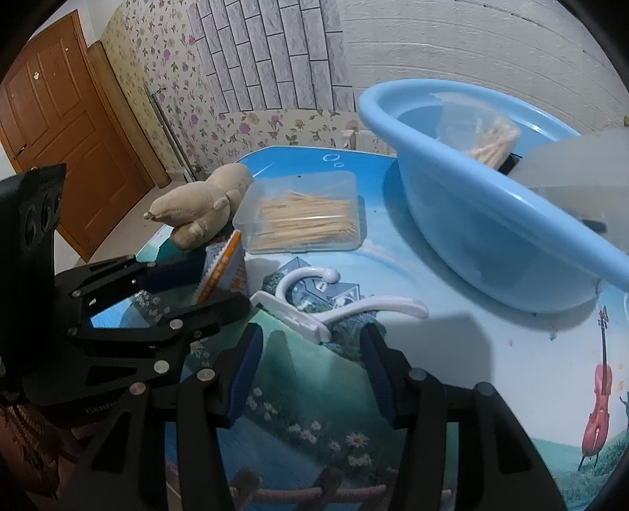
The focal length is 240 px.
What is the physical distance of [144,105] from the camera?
41.12 inches

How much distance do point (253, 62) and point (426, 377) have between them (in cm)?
98.1

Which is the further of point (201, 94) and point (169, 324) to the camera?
point (201, 94)

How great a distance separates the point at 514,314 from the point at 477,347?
40mm

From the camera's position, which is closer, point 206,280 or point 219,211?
point 206,280

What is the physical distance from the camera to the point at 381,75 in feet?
1.660

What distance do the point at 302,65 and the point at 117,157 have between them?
1648 millimetres

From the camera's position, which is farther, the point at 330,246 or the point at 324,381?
the point at 330,246

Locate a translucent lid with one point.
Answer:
(570,177)

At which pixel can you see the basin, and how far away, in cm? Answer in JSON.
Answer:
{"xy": [472, 236], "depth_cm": 9.4}

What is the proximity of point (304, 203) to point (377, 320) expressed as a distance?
0.107 meters

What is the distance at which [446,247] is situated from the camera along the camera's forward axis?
0.121 m

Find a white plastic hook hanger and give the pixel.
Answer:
(312,320)

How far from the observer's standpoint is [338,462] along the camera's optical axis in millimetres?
88

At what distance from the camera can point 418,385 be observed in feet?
0.215

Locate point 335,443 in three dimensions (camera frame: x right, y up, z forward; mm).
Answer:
(11, -88, 95)

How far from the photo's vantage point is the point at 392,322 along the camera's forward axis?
0.132m

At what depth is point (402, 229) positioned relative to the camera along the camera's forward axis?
0.175 m

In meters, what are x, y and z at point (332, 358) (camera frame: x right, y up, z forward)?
(0.011, -0.051, 0.125)

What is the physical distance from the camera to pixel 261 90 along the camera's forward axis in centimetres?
72.3
